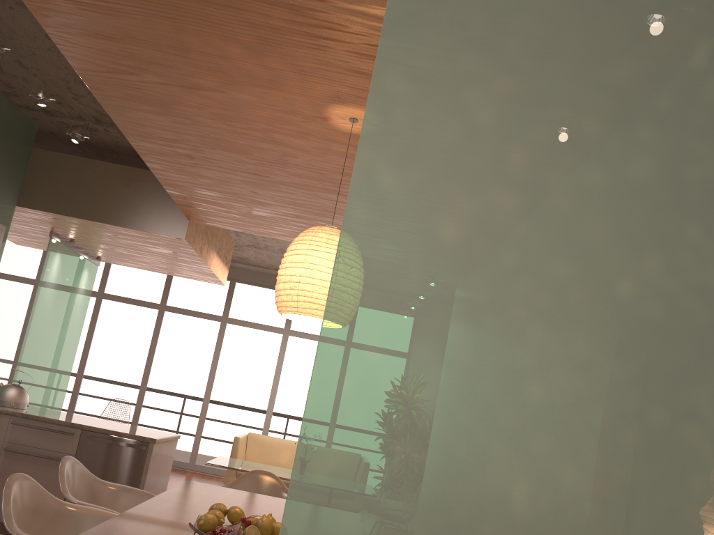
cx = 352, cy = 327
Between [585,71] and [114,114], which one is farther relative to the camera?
[114,114]

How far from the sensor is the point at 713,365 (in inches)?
7.5

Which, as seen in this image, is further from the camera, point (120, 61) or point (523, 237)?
point (120, 61)

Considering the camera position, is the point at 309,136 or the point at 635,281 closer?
the point at 635,281

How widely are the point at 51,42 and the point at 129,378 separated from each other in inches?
254

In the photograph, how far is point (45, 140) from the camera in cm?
602

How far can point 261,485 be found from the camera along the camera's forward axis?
168 inches

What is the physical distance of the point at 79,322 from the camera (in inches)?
294

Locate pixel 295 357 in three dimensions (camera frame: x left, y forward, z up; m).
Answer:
(0.92, 9.91, -0.48)

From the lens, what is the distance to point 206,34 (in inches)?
101

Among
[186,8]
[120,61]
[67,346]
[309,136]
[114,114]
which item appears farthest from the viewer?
[67,346]

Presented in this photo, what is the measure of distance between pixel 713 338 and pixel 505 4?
0.13 meters

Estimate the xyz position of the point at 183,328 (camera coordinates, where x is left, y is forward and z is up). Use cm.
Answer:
(273, 990, -2)

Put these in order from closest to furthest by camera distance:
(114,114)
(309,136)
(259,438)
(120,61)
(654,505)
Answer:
(654,505), (120,61), (309,136), (114,114), (259,438)

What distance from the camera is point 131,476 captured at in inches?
182

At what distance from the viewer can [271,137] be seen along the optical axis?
11.3 ft

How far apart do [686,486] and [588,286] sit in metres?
0.07

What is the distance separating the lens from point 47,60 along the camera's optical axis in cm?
405

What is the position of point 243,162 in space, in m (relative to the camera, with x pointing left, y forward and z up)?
(0.69, 3.92, 1.05)

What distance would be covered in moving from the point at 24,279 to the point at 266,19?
9024mm

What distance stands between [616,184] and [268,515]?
2539 millimetres

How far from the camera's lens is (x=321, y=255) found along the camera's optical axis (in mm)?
2765

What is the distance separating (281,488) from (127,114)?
2.58 meters
